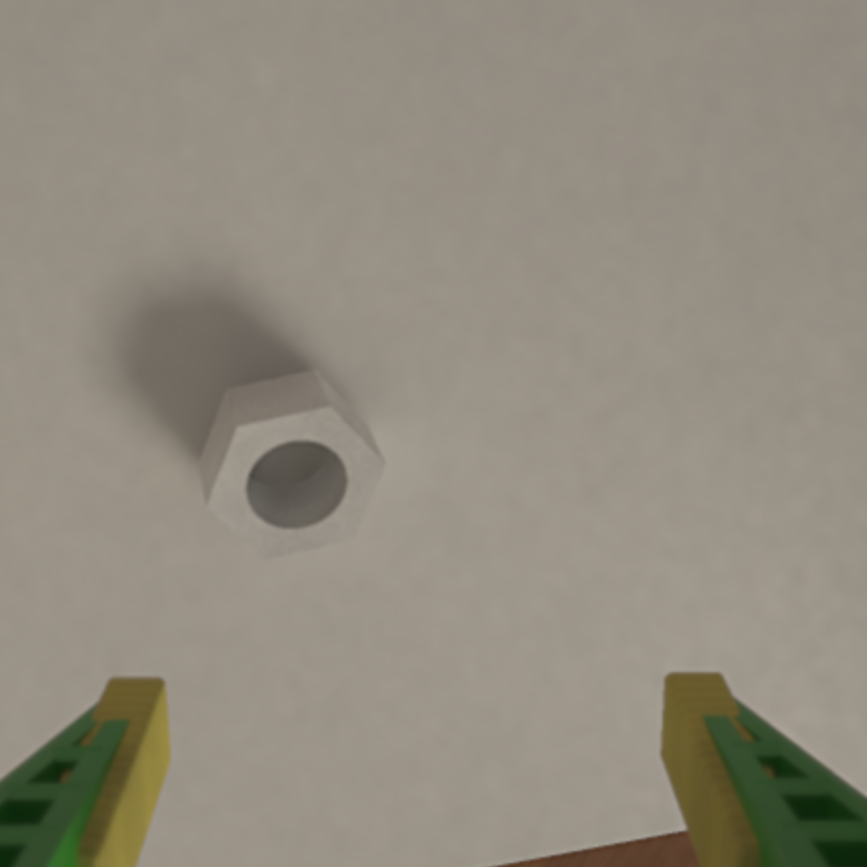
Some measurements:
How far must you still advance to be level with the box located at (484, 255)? Projected onto the approach axis, the distance from the fingertips to the box located at (484, 255) comes to 6.1 centimetres.
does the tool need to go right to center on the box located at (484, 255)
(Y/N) Y
